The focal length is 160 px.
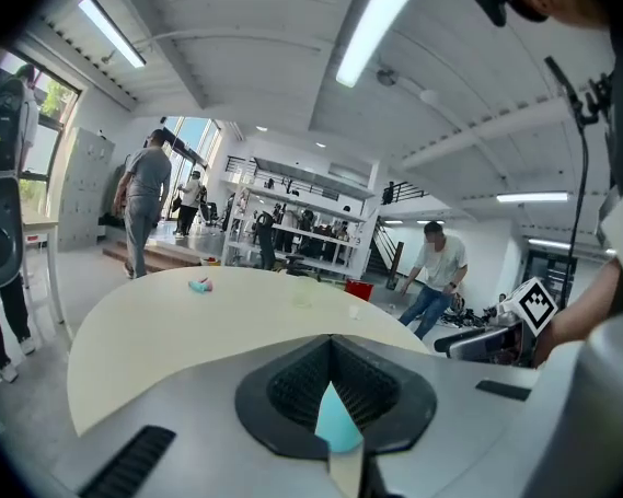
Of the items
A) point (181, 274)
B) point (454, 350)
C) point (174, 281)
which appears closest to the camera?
point (454, 350)

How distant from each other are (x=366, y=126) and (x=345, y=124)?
0.34 metres

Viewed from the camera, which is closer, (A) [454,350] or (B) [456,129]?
(A) [454,350]

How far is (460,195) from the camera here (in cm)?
289.1

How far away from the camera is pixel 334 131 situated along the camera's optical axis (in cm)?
250.2

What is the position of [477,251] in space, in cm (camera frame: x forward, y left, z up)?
(329.6, -457.7, -1.8)

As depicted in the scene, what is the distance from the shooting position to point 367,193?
7.708 feet

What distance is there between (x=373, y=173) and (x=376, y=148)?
0.47 meters

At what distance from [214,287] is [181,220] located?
3.96m

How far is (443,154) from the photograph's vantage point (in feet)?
5.91

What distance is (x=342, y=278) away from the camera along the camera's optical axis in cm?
263.9

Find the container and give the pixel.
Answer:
(336, 419)

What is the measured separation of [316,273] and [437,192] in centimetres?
324.6

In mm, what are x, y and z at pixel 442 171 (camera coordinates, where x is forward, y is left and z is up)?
(2428, -2455, 1517)

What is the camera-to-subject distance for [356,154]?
2.69 metres

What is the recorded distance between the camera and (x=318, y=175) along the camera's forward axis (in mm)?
2226

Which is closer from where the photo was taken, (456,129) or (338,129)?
(456,129)

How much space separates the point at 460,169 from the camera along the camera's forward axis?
2099mm
